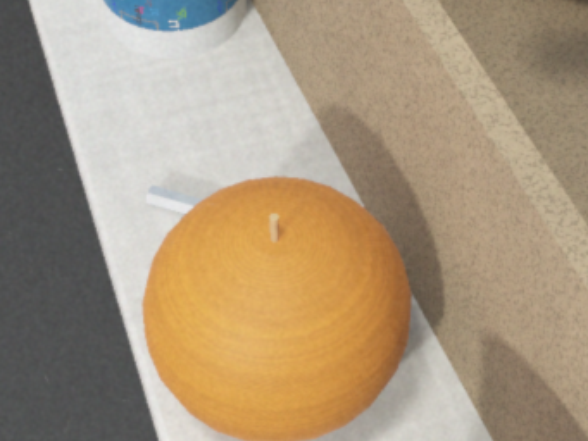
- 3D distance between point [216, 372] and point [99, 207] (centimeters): 12.3
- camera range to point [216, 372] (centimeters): 36.7
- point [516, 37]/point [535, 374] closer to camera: point [535, 374]
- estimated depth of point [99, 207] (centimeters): 47.1
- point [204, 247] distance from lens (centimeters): 37.4
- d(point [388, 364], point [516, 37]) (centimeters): 18.5
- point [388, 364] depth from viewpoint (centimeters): 38.2
